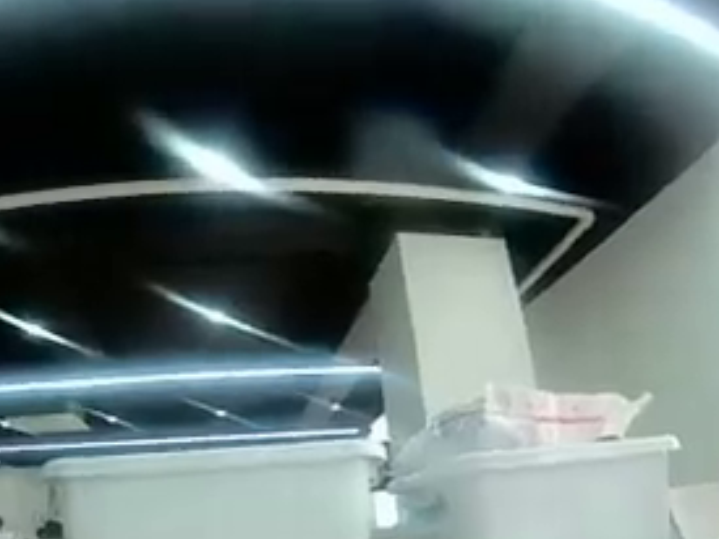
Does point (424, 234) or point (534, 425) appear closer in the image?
point (534, 425)

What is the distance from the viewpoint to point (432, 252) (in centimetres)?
331.2

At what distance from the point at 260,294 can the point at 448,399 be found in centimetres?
177.5

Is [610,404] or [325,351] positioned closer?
[610,404]

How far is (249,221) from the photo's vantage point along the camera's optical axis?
3369mm

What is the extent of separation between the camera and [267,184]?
9.264 ft

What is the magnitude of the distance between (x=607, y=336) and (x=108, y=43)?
134.03 inches

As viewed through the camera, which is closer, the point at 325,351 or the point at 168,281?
the point at 168,281

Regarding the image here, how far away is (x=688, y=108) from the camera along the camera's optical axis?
8.554ft

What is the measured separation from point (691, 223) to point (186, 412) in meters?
4.606

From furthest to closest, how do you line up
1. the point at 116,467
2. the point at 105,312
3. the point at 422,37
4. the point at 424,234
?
the point at 105,312 → the point at 424,234 → the point at 422,37 → the point at 116,467

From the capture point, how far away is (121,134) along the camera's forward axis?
102.85 inches

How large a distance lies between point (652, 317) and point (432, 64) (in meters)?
1.985

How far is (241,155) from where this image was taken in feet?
9.512

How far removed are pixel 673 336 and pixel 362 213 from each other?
6.610 feet

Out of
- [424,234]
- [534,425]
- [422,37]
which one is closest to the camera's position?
[534,425]

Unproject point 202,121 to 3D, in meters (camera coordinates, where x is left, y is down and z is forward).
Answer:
(0.758, -0.776, 2.657)

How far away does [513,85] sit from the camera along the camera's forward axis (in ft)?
8.580

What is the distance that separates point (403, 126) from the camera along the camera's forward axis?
285.4 cm

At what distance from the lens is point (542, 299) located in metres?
4.383

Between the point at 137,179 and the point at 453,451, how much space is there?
247.3 cm

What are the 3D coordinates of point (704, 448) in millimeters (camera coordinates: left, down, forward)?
(-1944, 842, 2524)

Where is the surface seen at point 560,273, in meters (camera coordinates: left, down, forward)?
(-1.558, -0.032, 4.130)
